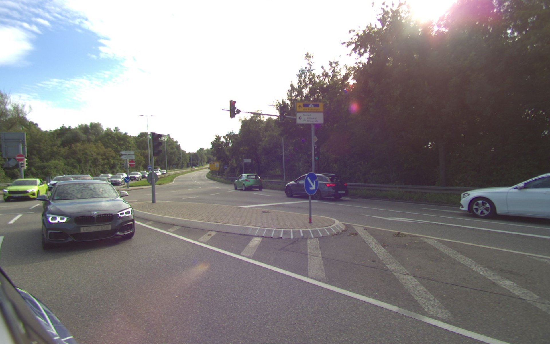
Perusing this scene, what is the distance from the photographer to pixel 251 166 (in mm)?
44168

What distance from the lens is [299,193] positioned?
16.9 metres

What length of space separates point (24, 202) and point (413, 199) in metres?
23.5

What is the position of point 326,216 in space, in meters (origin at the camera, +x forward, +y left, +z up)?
(8.65, -1.69, -1.35)

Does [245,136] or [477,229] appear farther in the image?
[245,136]

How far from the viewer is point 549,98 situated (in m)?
12.9

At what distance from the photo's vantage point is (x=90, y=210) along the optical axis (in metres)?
6.54

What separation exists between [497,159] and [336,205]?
30.0 feet

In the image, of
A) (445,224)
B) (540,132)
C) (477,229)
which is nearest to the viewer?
(477,229)

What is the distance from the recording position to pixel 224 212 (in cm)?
998

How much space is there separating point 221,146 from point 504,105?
4870 cm

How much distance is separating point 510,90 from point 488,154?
3129 mm

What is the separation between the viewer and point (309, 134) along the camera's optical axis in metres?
28.4

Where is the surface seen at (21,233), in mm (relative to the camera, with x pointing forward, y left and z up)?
(7814, 6817, -1657)

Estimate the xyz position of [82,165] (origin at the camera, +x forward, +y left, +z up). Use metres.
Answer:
(62.87, 41.30, 1.17)

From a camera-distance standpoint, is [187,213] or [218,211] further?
[218,211]

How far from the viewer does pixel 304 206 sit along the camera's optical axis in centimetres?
1266

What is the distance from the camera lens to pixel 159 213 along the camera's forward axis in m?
10.3

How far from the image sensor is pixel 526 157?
44.6ft

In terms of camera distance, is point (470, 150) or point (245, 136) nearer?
point (470, 150)

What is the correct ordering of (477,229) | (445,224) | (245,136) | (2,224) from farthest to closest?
(245,136), (2,224), (445,224), (477,229)

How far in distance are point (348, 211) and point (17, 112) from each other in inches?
2709

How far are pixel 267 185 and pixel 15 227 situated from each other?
20.7 metres
